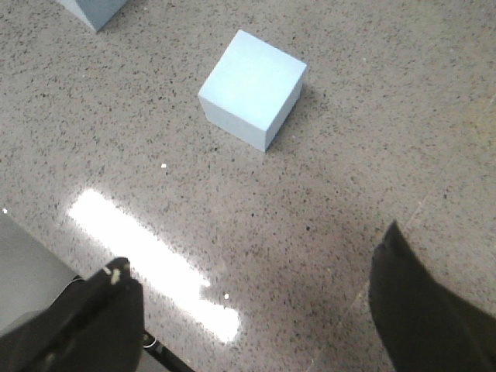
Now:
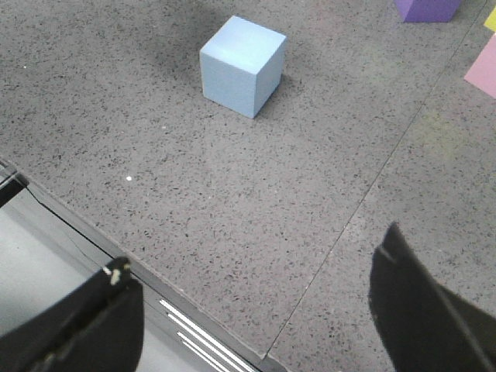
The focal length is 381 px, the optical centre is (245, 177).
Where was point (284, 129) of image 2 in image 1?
[300, 167]
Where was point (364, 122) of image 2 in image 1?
[396, 155]
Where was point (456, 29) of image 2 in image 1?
out of view
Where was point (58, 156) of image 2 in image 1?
[54, 206]
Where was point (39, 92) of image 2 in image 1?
[22, 119]
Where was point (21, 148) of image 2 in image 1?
[14, 195]
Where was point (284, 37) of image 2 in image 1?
[303, 67]
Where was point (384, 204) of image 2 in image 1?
hidden
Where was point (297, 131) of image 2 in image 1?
[315, 169]
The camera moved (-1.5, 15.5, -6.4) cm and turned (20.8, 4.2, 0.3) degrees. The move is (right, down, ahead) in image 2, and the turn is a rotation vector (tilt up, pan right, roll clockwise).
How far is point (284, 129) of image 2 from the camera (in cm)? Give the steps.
In image 1: (300, 167)
Lens distortion: small
With the camera's turn undone = (300, 167) rotated by (-20.8, -4.2, -0.3) degrees = (274, 310)
Shift in y = 310 - 129 = 181 px
Pixels from centre = 310 - 177 = 133 px
Depth = (focal length * move down - pixels from centre * move ahead) / shift = (381 * 15.5 - 133 * (-6.4)) / 181 = (5905.5 - (-851.2)) / 181 = 6756.7 / 181 = 37.3 cm
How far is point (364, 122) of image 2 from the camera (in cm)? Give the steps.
In image 1: (396, 155)
Lens distortion: small
With the camera's turn undone = (396, 155) rotated by (-20.8, -4.2, -0.3) degrees = (371, 295)
Shift in y = 295 - 122 = 173 px
Pixels from centre = 295 - 177 = 118 px
Depth = (focal length * move down - pixels from centre * move ahead) / shift = (381 * 15.5 - 118 * (-6.4)) / 173 = (5905.5 - (-755.2)) / 173 = 6660.7 / 173 = 38.5 cm
